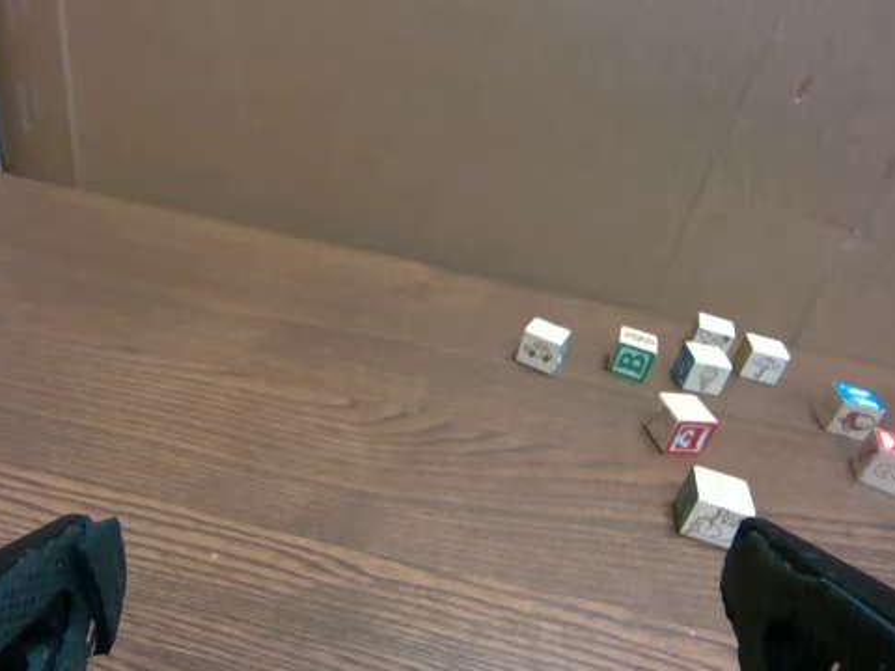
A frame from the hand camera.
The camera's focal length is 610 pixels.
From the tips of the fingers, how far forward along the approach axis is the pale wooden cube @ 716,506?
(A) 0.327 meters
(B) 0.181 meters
B
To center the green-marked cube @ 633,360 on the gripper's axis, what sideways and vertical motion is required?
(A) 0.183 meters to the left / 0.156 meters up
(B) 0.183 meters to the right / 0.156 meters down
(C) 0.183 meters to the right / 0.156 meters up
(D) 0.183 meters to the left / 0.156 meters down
B
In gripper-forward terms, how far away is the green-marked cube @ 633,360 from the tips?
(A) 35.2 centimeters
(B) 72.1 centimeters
A
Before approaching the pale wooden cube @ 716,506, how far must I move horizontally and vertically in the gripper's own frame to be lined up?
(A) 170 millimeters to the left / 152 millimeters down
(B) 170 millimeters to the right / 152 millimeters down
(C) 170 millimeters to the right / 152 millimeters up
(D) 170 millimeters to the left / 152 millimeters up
B
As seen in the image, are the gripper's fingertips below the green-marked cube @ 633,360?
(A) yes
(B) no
A
